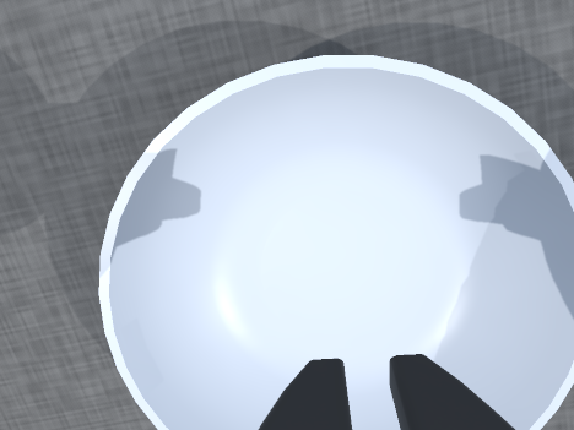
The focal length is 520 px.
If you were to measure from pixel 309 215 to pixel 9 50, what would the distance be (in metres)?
0.11

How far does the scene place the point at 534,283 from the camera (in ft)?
0.52

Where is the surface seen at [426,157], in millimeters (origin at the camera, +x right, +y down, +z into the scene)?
(44, -18, 161)

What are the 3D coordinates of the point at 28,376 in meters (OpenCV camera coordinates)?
(-0.102, 0.065, 0.212)

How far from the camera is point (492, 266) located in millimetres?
167

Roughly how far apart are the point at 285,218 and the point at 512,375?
9.2 cm

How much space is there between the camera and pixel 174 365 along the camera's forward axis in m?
0.17

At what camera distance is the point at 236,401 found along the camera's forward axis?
7.19 inches

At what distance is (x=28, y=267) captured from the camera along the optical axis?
19.9 centimetres

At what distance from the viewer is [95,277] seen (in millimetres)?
197

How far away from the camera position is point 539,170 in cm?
13.6

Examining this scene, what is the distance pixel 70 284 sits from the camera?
0.20 metres

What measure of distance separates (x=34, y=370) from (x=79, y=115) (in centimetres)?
10.4
